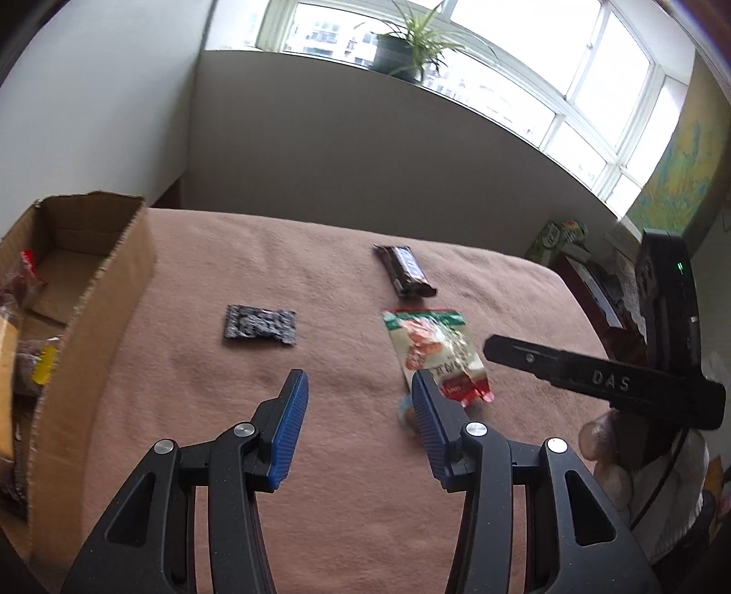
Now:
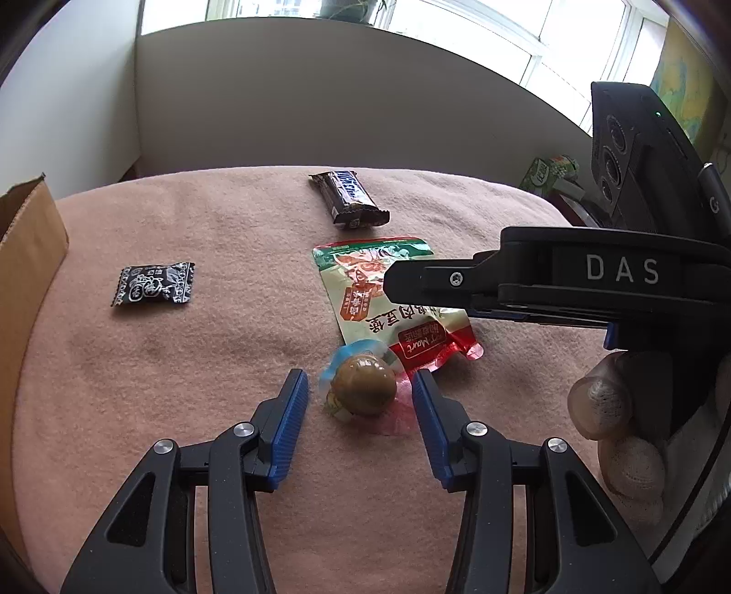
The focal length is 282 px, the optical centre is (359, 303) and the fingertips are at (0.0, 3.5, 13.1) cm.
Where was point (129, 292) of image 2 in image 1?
[241, 328]
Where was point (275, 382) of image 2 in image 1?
[361, 408]
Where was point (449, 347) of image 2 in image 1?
[472, 392]
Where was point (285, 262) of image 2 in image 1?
[364, 321]
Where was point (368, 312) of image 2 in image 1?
[423, 365]
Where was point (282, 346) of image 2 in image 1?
[366, 383]
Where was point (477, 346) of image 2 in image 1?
[490, 393]
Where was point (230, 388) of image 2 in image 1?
[330, 410]
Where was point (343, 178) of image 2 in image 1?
[404, 255]
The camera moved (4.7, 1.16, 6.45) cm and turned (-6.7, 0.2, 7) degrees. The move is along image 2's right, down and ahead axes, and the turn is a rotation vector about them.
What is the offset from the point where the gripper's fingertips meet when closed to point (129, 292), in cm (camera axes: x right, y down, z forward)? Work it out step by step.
In image 1: (241, 328)
Lens distortion: too large to triangulate
Estimated depth ≈ 11.7 cm
Right of the camera ≈ -12.7 cm
Down from the camera ≈ -0.6 cm
From the fingertips = (right, down, depth) - fingertips = (-12.7, -0.6, 11.7) - (0.0, 3.5, 13.1) = (-12.7, -4.1, -1.4) cm
If I closed now, would that point be between the fingertips? no
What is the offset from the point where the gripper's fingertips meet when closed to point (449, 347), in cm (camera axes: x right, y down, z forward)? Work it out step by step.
In image 1: (472, 392)
Lens distortion: too large to triangulate
Estimated depth ≈ 14.0 cm
Right of the camera ≈ 4.6 cm
Down from the camera ≈ 2.3 cm
From the fingertips = (right, down, depth) - fingertips = (4.6, 2.3, 14.0) - (0.0, 3.5, 13.1) = (4.6, -1.2, 0.9) cm
If I closed now, would that point be between the fingertips? maybe
